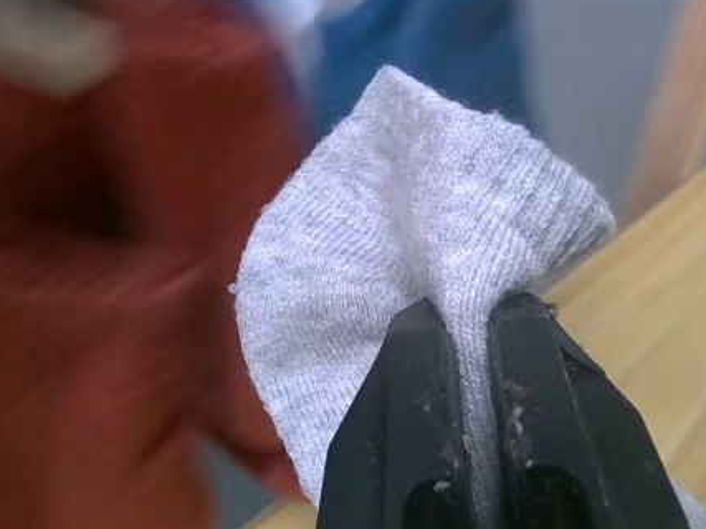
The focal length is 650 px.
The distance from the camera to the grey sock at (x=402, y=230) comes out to 11 centimetres.
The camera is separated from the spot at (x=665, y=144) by 50 centimetres.
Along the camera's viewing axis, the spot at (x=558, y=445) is 6 centimetres out.
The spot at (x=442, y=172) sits 10 centimetres from the camera.
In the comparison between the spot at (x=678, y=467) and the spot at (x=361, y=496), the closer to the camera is the spot at (x=361, y=496).
